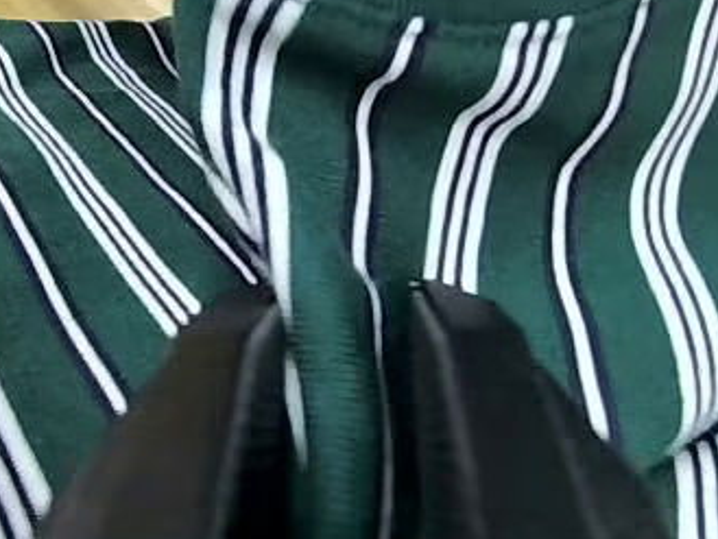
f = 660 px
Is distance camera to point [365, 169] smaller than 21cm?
Yes
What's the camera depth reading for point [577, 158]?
It's about 11.2cm away.
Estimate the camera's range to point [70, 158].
Somewhere near 15.9cm.
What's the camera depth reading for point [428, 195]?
The camera is 10.2cm from point [428, 195].
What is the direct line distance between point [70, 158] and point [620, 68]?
I'd say 12.4cm.
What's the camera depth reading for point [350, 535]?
Maybe 8.0cm.
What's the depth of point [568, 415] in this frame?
The camera is 6.7cm from point [568, 415].
